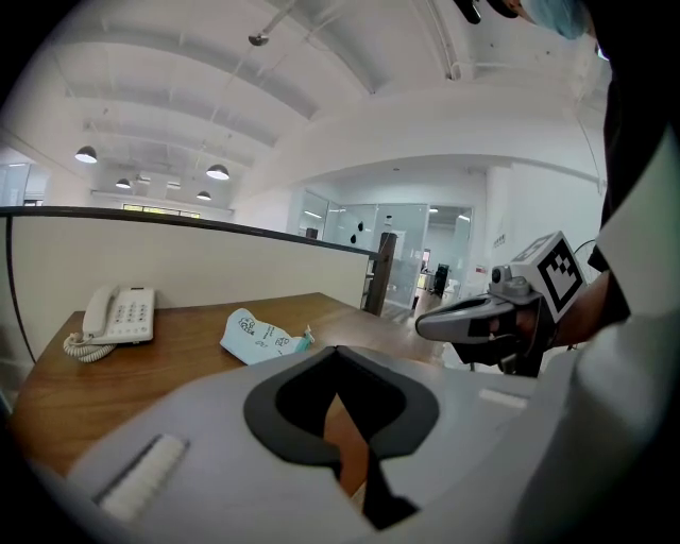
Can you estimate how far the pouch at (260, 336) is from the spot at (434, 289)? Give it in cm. The distance is about 440.1 centimeters.
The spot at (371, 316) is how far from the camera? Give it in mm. Roughly 648 millimeters from the viewpoint.
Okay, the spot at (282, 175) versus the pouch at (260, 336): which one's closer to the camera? Going with the pouch at (260, 336).
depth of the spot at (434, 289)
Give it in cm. About 377.3 centimeters from the camera.
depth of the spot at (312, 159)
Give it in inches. Roughly 100.7 inches from the viewpoint.
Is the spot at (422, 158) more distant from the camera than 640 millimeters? Yes.
